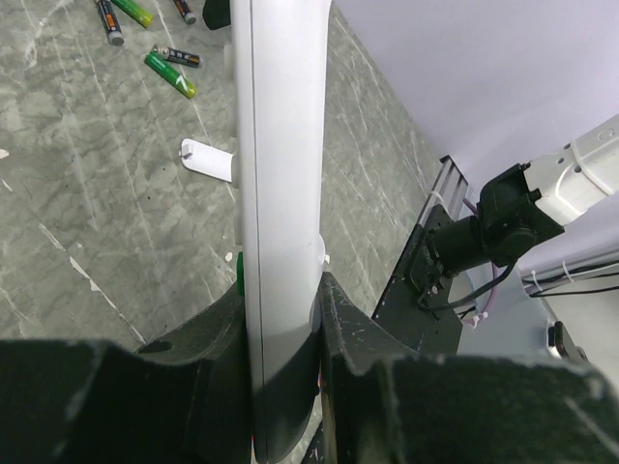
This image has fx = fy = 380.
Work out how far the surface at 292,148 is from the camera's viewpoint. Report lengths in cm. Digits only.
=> 7.4
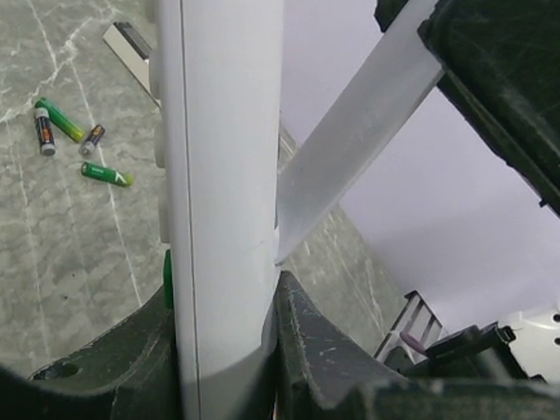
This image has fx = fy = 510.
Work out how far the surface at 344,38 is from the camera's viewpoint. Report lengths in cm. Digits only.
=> 78.6
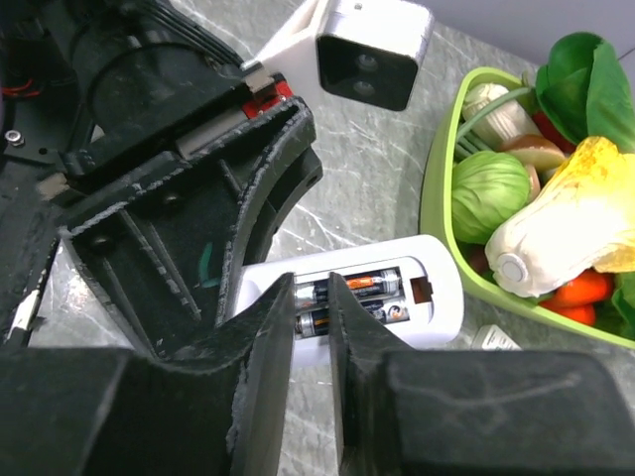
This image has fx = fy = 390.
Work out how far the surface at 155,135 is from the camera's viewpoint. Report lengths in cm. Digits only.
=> 13.6
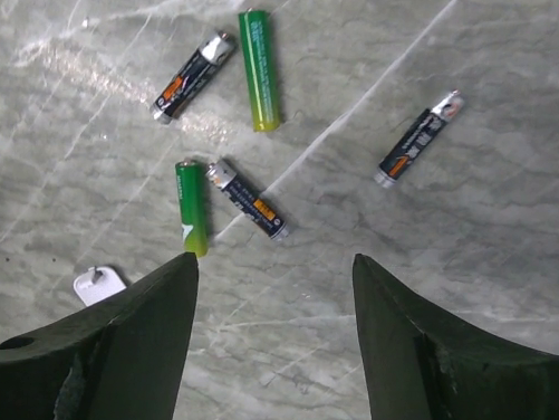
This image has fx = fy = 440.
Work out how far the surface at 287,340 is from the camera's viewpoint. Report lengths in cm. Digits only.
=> 21.9
